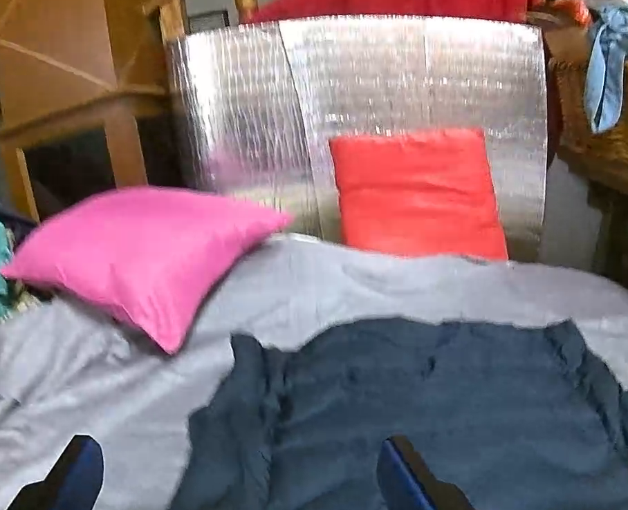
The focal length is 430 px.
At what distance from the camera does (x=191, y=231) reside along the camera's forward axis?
651mm

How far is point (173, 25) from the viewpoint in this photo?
3.469 ft

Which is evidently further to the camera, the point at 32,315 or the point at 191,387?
the point at 32,315

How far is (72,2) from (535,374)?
3.824ft

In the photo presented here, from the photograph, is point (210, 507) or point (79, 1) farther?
point (79, 1)

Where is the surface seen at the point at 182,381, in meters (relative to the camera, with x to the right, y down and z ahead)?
(-0.171, 0.164, 0.519)

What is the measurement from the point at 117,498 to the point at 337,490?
0.222 meters

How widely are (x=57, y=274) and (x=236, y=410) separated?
405 millimetres

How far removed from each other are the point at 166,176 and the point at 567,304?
990 mm

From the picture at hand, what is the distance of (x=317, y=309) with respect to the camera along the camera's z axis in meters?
0.696

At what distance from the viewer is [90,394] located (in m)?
0.496

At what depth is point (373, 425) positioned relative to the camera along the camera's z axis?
336mm

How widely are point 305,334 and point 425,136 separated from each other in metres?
0.676

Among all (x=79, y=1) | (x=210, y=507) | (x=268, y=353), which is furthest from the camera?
(x=79, y=1)

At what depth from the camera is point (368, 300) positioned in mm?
719

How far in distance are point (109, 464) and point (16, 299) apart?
46.4 centimetres

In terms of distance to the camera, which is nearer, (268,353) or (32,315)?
(268,353)

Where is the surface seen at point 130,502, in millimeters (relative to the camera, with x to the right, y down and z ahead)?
(-169, 232, 325)

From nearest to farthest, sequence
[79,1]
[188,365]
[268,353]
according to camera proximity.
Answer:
[268,353] → [188,365] → [79,1]

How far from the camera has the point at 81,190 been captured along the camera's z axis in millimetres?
975

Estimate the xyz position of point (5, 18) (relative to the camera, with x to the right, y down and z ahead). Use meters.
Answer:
(-0.759, -0.692, 0.789)

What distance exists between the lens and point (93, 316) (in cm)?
63.0

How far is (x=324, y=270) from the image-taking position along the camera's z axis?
2.524ft
